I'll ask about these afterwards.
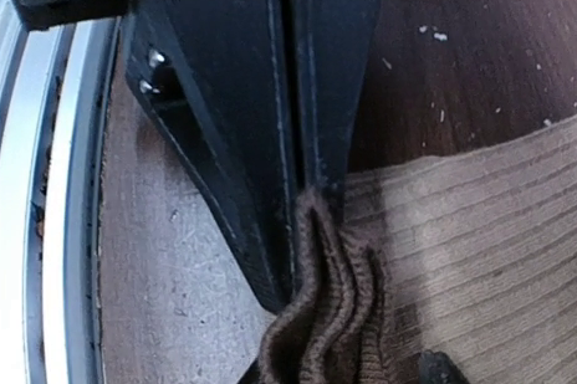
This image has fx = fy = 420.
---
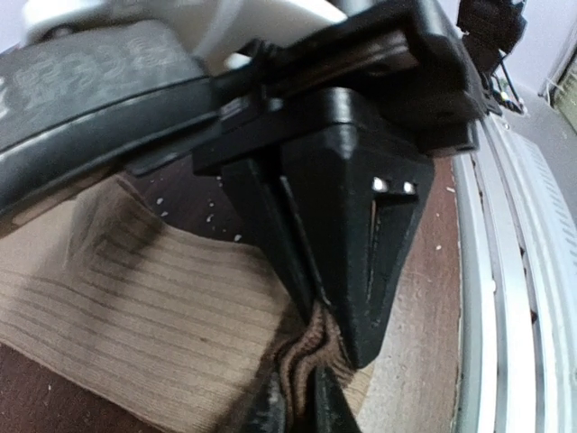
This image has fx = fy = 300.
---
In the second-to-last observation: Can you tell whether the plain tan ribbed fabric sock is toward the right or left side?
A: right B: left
A
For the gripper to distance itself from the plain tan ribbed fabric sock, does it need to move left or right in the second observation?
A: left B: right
B
